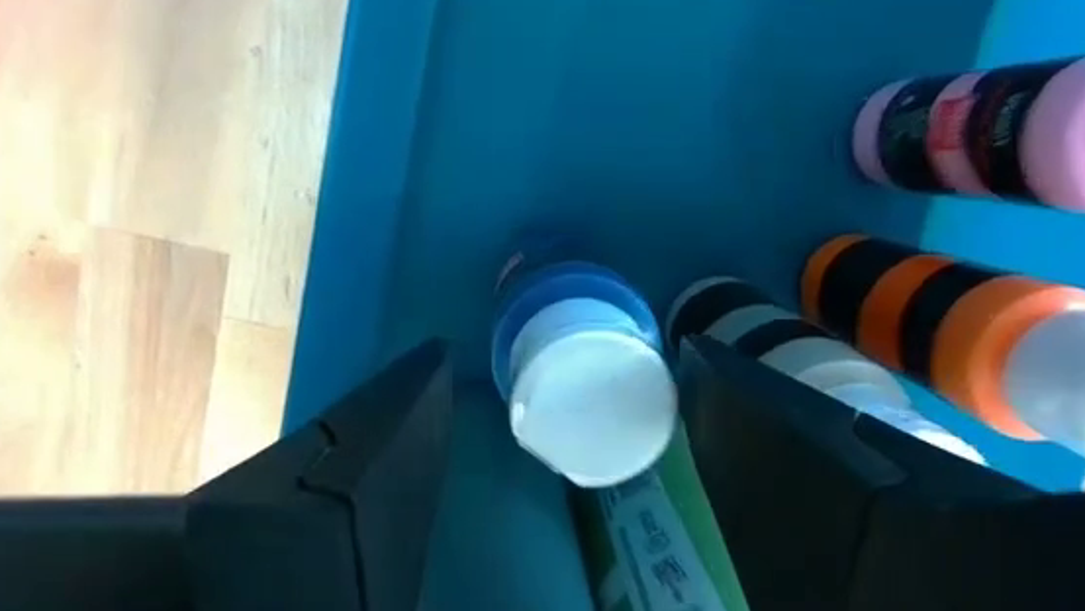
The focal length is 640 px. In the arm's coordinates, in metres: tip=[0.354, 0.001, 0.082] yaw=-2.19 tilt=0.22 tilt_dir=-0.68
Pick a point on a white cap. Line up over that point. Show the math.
White cap: pixel (1078, 369)
Spot straight below the gripper: (581, 368)
Offset right in the image ≈ 0.093 m
Offset up in the image ≈ -0.003 m
Image right, in the arm's axes = (cos(yaw), sin(yaw)) = (cos(-2.19), sin(-2.19)) = (-0.580, -0.814)
Image up, in the arm's axes = (-sin(yaw), cos(yaw)) = (0.814, -0.580)
Move = offset right · image right + offset up · image up = 0.093 · (-0.580, -0.814) + (-0.003) · (0.814, -0.580) = (-0.056, -0.074) m
Target = tip + move = (0.354, 0.001) + (-0.056, -0.074) = (0.298, -0.073) m
Length of the move = √((-0.056)² + (-0.074)²) = 0.093 m
Lined up before moving (within 0.02 m)? 0.093 ≥ 0.02, so no
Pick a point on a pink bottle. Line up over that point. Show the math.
Pink bottle: pixel (1025, 134)
Spot straight below the gripper: (581, 368)
Offset right in the image ≈ 0.097 m
Offset up in the image ≈ 0.042 m
Image right, in the arm's axes = (cos(yaw), sin(yaw)) = (cos(-2.19), sin(-2.19)) = (-0.580, -0.814)
Image up, in the arm's axes = (-sin(yaw), cos(yaw)) = (0.814, -0.580)
Move = offset right · image right + offset up · image up = 0.097 · (-0.580, -0.814) + 0.042 · (0.814, -0.580) = (-0.022, -0.103) m
Target = tip + move = (0.354, 0.001) + (-0.022, -0.103) = (0.332, -0.102) m
Length of the move = √((-0.022)² + (-0.103)²) = 0.105 m
Lined up before moving (within 0.02 m)? 0.105 ≥ 0.02, so no
